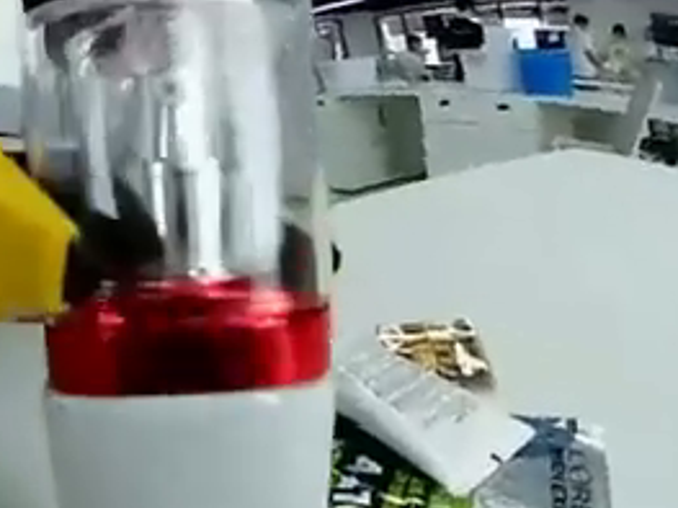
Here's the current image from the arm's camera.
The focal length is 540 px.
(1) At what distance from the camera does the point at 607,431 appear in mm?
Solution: The distance between the lens and the point at 607,431 is 242 mm.
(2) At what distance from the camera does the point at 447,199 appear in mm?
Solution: The distance between the lens and the point at 447,199 is 667 mm.
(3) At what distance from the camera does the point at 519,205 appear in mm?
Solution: The distance between the lens and the point at 519,205 is 633 mm.
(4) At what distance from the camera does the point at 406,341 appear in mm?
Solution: The distance between the lens and the point at 406,341 is 327 mm.
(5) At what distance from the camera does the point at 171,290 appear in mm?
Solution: The distance between the lens and the point at 171,290 is 63 mm.
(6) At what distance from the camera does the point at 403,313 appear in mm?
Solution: The distance between the lens and the point at 403,313 is 382 mm.
